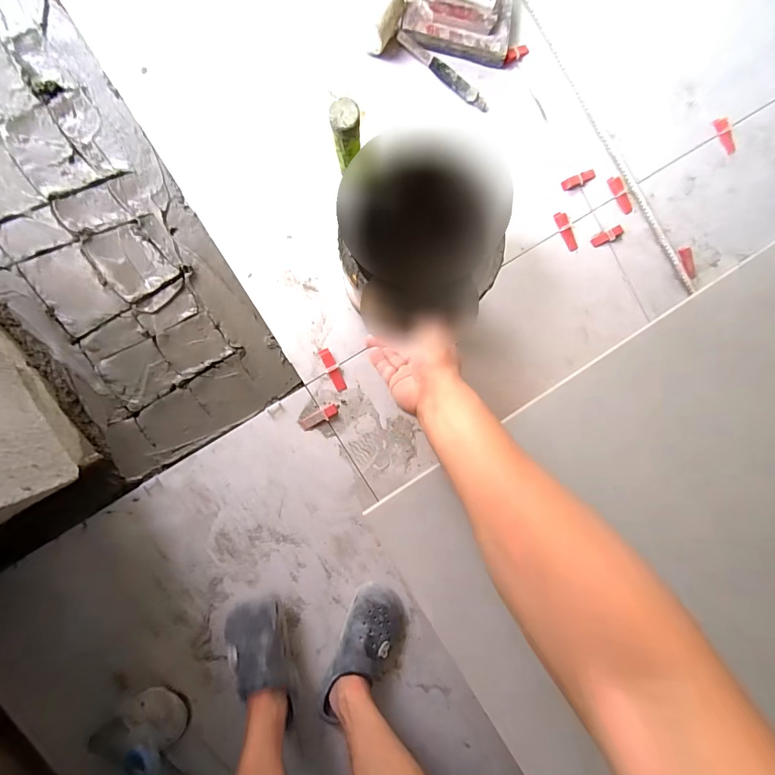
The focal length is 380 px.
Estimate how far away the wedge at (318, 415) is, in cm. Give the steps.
Endpoints: (300, 426), (339, 406)
Physical size ≈ 8.7 cm
Size in pixels = √((339 - 300)² + (426 - 406)²) = 44 px
Depth = focal length · physical size / size in pixels = 380 · 8.7 / 44 = 75.1 cm
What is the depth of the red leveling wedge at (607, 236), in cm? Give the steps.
Endpoints: (590, 242), (623, 231)
Physical size ≈ 7.9 cm
Size in pixels = √((623 - 590)² + (242 - 231)²) = 35 px
Depth = focal length · physical size / size in pixels = 380 · 7.9 / 35 = 85.8 cm
